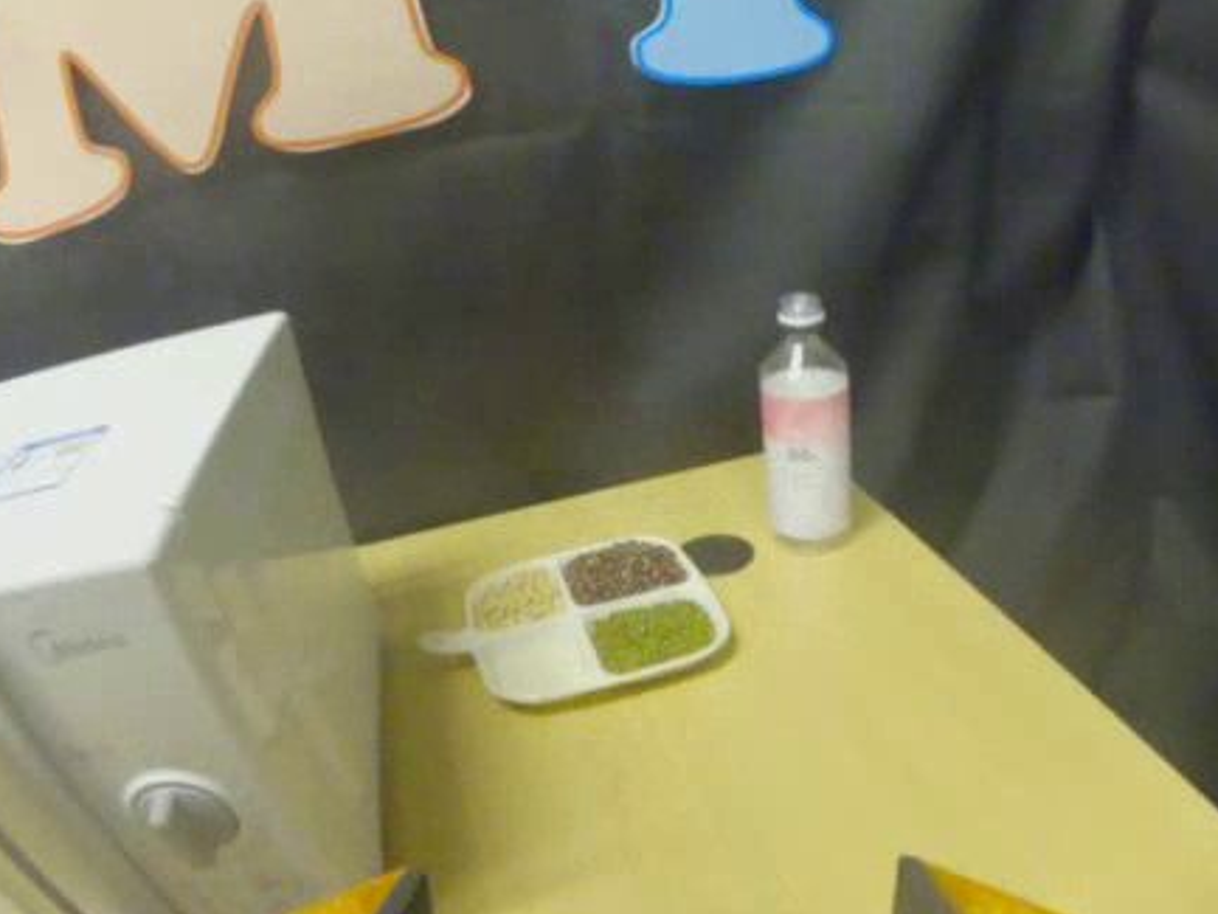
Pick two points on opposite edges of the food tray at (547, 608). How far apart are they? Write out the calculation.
Actual size ≈ 17.7 cm
Edges: (445, 652), (711, 590)
Size in pixels = sqrt((711 - 445)^2 + (652 - 590)^2) = 273 px
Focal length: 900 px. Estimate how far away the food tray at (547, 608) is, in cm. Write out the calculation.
Distance = focal length * actual size / size in pixels = 900 * 17.7 / 273 = 58.4 cm
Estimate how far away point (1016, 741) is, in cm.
42.1
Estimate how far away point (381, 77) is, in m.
0.518
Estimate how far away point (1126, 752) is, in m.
0.395
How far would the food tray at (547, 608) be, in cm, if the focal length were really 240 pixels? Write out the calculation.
Distance = focal length * actual size / size in pixels = 240 * 17.7 / 273 = 15.6 cm
